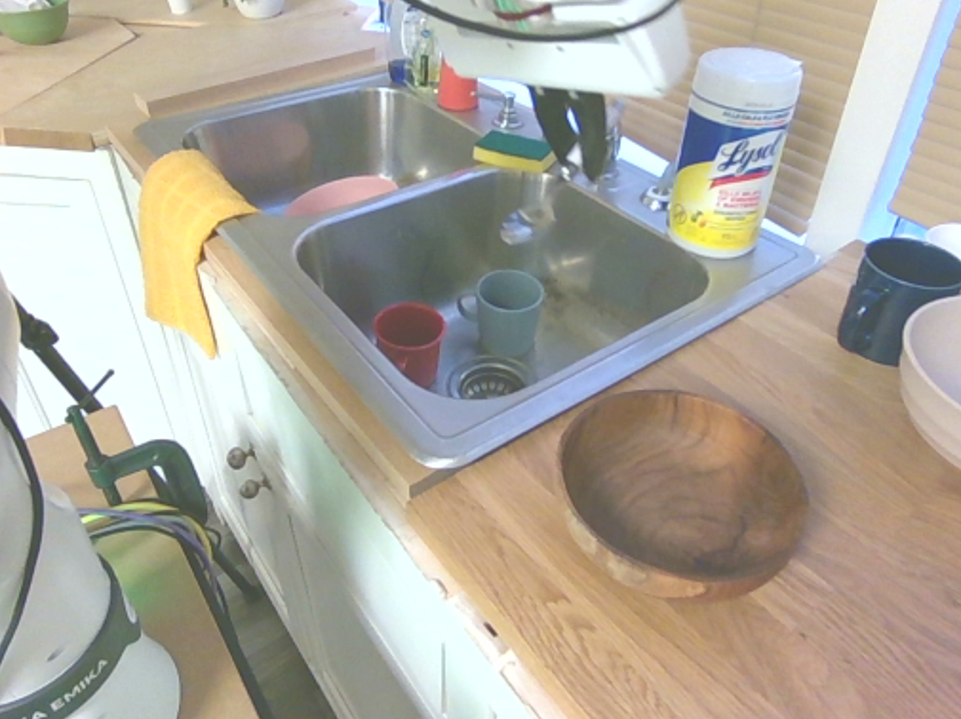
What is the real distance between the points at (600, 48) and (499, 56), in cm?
9.5
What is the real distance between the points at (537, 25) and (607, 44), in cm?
5.8
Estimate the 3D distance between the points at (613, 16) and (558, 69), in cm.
7.3
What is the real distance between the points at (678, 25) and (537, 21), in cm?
9.7
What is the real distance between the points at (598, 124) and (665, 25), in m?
0.12
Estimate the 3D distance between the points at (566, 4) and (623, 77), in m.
0.06
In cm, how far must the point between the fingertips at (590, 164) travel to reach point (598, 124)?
4.6
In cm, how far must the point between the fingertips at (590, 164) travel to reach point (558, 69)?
10.9
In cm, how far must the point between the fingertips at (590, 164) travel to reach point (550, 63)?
11.3
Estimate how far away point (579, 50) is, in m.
0.52
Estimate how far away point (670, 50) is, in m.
0.48
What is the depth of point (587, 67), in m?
0.53
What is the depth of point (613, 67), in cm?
51.0
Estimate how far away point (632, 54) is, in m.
0.49
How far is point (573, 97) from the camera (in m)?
0.57
